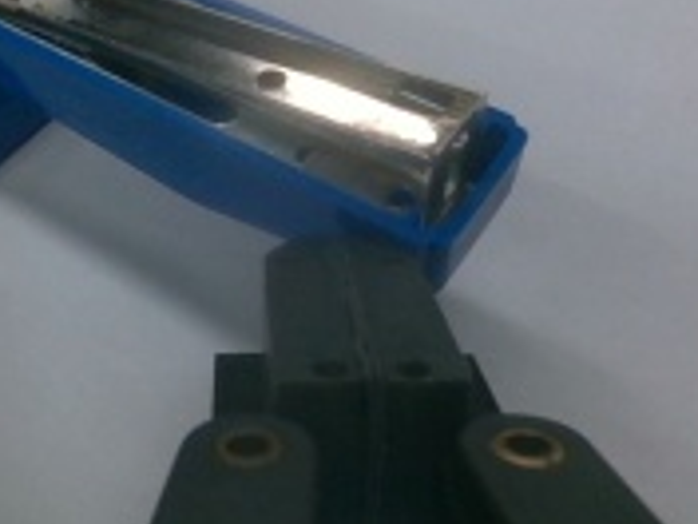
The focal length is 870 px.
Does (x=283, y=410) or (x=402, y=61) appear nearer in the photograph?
(x=283, y=410)

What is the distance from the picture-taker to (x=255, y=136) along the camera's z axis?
0.111 m

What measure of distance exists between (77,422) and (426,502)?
0.064 metres

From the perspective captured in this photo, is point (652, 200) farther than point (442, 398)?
Yes

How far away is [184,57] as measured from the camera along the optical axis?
0.375ft

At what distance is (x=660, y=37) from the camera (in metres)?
0.177

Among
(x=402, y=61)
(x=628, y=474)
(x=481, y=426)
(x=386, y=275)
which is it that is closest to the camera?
(x=481, y=426)

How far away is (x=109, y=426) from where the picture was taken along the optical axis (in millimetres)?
120

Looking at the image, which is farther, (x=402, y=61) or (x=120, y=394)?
(x=402, y=61)

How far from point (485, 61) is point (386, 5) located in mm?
25

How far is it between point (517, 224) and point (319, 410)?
8.2cm

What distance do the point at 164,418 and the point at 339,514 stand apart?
0.177ft

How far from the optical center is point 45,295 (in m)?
0.131

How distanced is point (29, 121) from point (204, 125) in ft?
0.177

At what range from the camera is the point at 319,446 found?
7.3cm

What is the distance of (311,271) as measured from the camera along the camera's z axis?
0.092 meters

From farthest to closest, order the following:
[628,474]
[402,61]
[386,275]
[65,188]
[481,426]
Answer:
[402,61], [65,188], [628,474], [386,275], [481,426]

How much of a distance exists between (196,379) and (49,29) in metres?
0.056

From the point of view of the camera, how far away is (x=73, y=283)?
0.133m

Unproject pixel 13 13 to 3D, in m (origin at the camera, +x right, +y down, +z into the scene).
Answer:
(-0.050, -0.037, 0.124)

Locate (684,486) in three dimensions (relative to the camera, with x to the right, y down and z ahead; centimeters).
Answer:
(4.5, 3.0, 12.1)

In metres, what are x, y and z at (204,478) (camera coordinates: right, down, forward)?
(-0.011, 0.016, 0.063)

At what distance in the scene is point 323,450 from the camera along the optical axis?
0.073 metres
